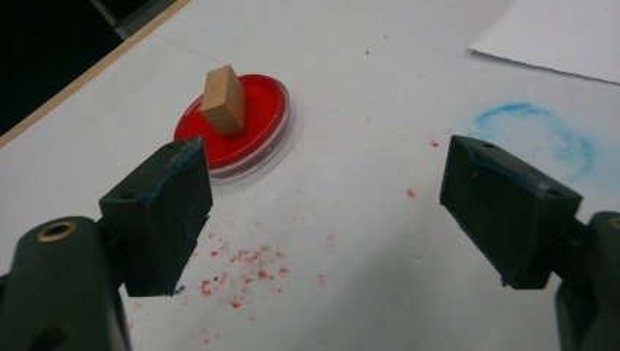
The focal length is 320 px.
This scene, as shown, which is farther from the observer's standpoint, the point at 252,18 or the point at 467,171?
the point at 252,18

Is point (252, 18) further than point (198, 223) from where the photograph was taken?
Yes

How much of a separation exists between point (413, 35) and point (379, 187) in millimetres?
116

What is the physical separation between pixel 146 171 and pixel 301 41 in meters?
0.197

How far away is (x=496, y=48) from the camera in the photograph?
17.2 cm

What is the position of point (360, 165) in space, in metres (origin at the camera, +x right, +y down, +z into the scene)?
(0.025, -0.005, 0.160)

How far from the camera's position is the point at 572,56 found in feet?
0.507

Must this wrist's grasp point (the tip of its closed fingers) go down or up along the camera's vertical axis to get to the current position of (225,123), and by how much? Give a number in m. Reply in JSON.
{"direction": "up", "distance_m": 0.024}

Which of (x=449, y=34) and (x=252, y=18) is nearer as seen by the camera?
(x=449, y=34)

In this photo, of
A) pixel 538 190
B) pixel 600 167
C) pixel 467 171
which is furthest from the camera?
pixel 600 167

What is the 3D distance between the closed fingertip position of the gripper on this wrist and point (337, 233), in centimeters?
4.7

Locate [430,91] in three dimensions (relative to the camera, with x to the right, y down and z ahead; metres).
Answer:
(0.066, -0.046, 0.173)

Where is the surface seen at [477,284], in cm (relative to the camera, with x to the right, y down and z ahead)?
(6.0, 3.9, 11.3)

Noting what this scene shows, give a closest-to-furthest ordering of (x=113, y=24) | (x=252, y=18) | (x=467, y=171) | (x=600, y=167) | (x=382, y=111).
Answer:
1. (x=467, y=171)
2. (x=600, y=167)
3. (x=382, y=111)
4. (x=252, y=18)
5. (x=113, y=24)

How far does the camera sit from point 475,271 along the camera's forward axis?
11.5 centimetres

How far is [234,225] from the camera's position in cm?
16.5

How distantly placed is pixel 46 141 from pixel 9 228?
0.327 ft

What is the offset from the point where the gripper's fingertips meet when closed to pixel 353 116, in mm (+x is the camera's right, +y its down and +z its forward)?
(20, -29, 74)

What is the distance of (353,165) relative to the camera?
0.162 meters

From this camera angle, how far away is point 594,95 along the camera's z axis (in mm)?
140

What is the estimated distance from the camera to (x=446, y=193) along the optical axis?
103 mm

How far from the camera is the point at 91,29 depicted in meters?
1.386

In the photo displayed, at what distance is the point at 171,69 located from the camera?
0.966 ft

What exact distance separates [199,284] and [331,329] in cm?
6.9

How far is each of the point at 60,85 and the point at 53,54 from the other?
5.21 inches

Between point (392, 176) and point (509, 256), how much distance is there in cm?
7.7

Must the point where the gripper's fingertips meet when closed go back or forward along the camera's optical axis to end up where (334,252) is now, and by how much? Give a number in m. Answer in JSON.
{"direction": "forward", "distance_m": 0.030}
